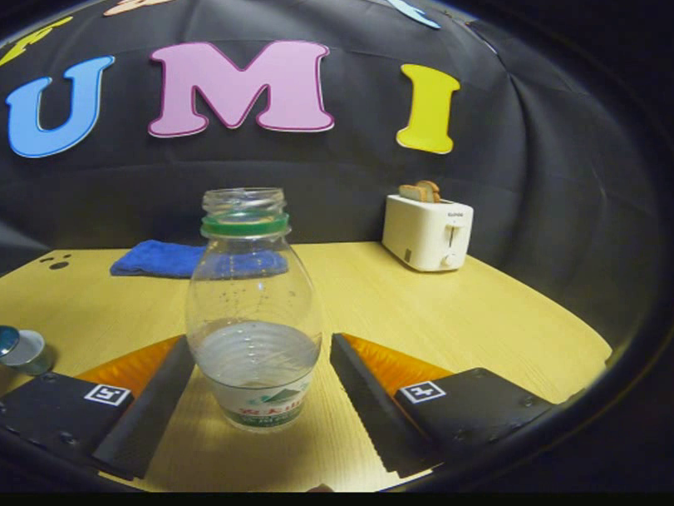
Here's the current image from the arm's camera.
is the spot at pixel 335,185 closer than 15 inches to the camera
(A) Yes (B) No
Answer: B
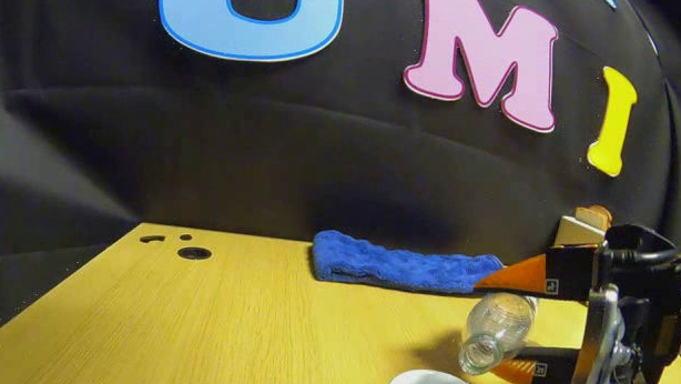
is the blue cloth at 393,266 closer than 9.8 inches to the camera
(A) Yes (B) No
Answer: B
